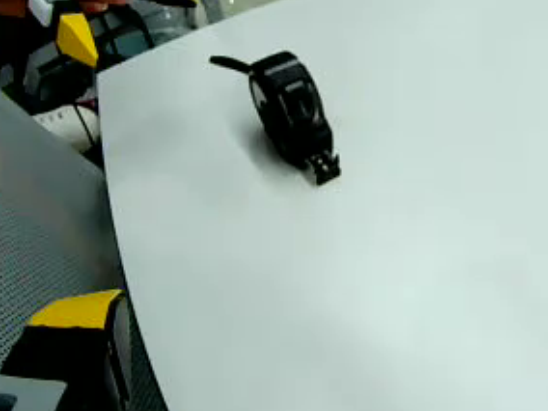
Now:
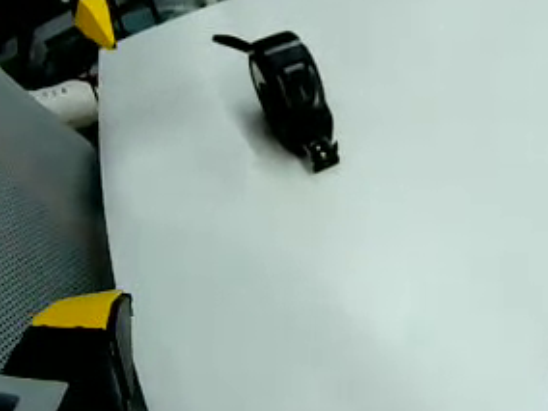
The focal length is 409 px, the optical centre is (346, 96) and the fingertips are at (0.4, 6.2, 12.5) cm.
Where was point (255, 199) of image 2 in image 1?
[259, 214]
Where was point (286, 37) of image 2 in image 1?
[284, 57]
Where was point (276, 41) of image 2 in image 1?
[275, 61]
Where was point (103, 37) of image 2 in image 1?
[89, 57]
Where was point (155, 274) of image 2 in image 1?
[162, 291]
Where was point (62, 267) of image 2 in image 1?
[77, 287]
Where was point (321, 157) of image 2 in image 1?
[323, 170]
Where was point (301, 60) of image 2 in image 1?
[301, 79]
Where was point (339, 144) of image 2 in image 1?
[340, 157]
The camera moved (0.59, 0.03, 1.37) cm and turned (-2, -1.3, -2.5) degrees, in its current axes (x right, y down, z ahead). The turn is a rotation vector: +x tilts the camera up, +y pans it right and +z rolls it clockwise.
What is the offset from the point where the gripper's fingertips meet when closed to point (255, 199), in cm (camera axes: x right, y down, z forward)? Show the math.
Match in image 1: (259, 214)
Lens distortion: too large to triangulate
Estimated depth ≈ 30.1 cm
Right of the camera ≈ -7.0 cm
Down from the camera ≈ 7.9 cm
From the fingertips = (right, down, depth) - fingertips = (-7.0, 7.9, 30.1) - (0.4, 6.2, 12.5) = (-7.4, 1.7, 17.6) cm
Is that point where the fingertips would close? no
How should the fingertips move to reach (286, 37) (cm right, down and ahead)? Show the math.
Match in image 1: (284, 57)
Lens distortion: small
Without the rotation = (284, 57) rotated by (2, 1.3, 2.5) degrees = (295, 40)
Parallax in x = 295 - 286 = 9 px, too small to triangulate
Estimated depth ≈ 34.5 cm
Right of the camera = (x - centre x) * depth / focal length = (286 - 346) * 34.5 / 409 = -5.1 cm
Down from the camera = (y - centre y) * depth / focal length = (37 - 96) * 34.5 / 409 = -5.0 cm
From the fingertips = (right, down, depth) - fingertips = (-5.1, -5.0, 34.5) - (0.4, 6.2, 12.5) = (-5.5, -11.2, 22.0) cm
Is that point where the fingertips would close? no
